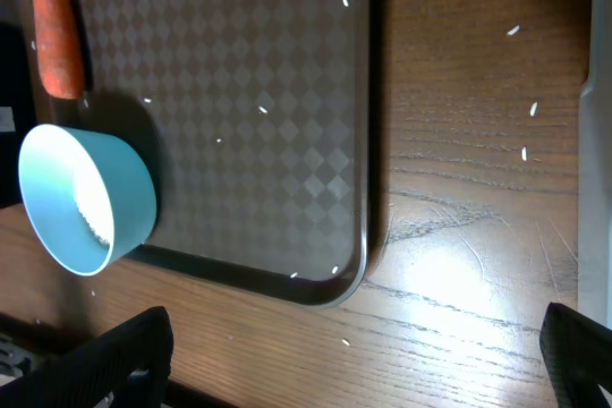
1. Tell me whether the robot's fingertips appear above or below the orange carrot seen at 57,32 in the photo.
below
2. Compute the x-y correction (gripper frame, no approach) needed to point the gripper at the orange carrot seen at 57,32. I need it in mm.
left by 239 mm / up by 74 mm
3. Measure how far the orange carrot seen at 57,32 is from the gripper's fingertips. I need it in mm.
about 348 mm
